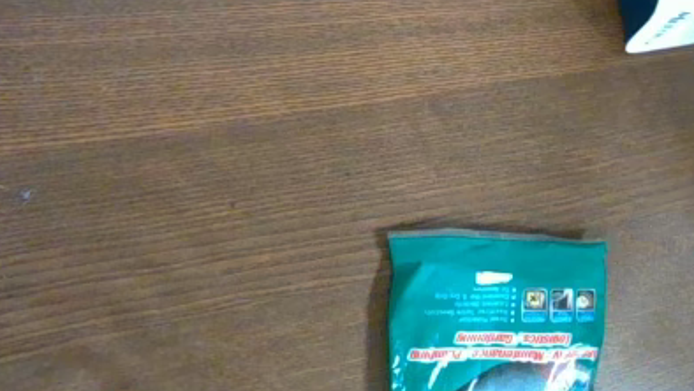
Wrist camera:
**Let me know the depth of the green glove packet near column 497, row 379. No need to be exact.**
325 mm

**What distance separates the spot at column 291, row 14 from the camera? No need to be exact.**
354 mm

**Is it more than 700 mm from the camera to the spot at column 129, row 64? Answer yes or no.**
no

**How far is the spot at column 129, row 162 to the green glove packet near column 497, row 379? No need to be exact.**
243 mm

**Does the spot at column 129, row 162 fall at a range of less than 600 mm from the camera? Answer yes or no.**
yes

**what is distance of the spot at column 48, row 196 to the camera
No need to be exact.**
331 mm

